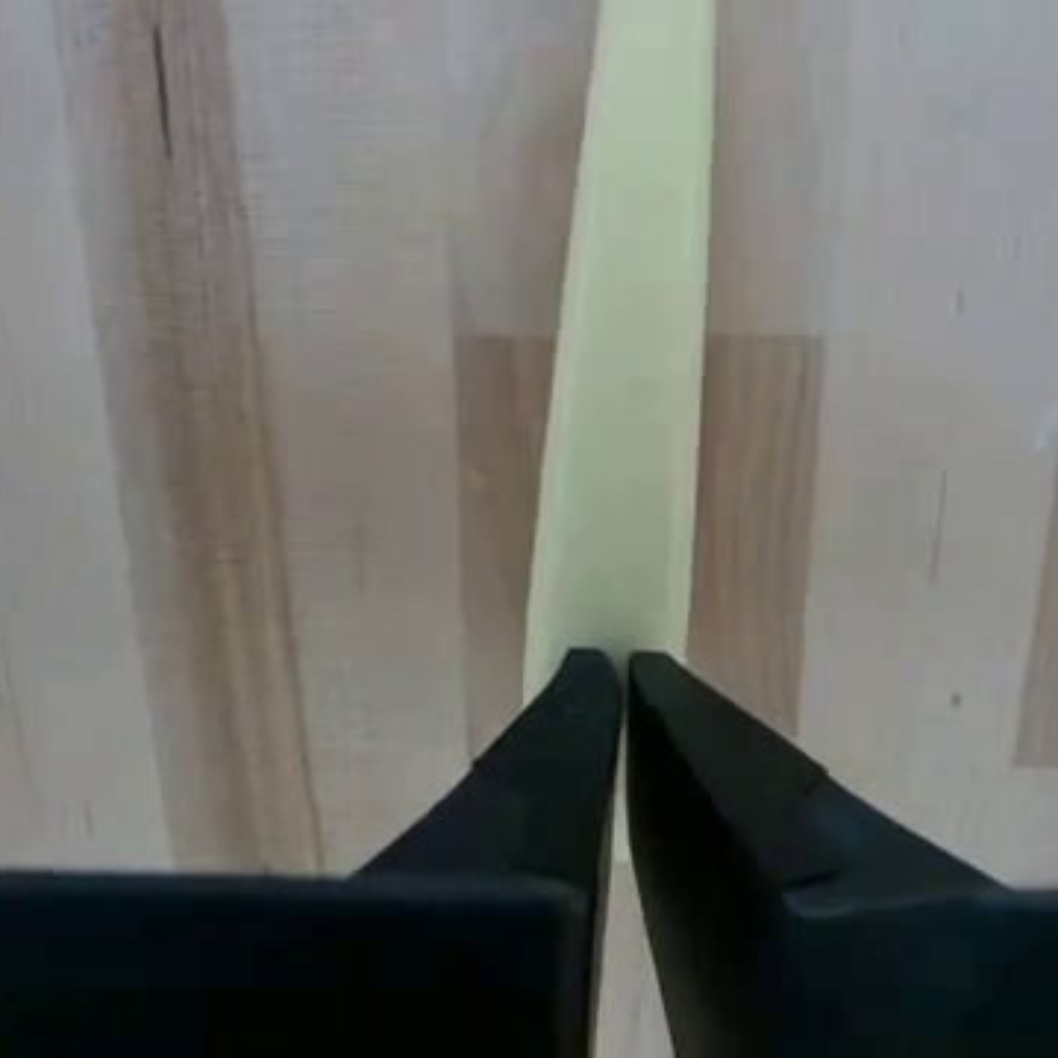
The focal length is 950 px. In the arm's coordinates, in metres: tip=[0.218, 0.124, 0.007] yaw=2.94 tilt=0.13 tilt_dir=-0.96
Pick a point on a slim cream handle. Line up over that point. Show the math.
Slim cream handle: at (630, 383)
Spot straight below the gripper: (620, 649)
Error right in the picture ≈ 0.000 m
Error up in the picture ≈ 0.036 m
Picture right, in the arm's axes = (cos(yaw), sin(yaw)) = (cos(2.94), sin(2.94)) = (-0.980, 0.200)
Picture up, in the arm's axes = (-sin(yaw), cos(yaw)) = (-0.200, -0.980)
Move = error right × picture right + error up × picture up = 0.000 × (-0.980, 0.200) + 0.036 × (-0.200, -0.980) = (-0.007, -0.035) m
Target = tip + move = (0.218, 0.124) + (-0.007, -0.035) = (0.211, 0.089) m
Distance to move = √((-0.007)² + (-0.035)²) = 0.036 m
Lined up before the move (within 0.02 m)? 0.036 ≥ 0.02, so no
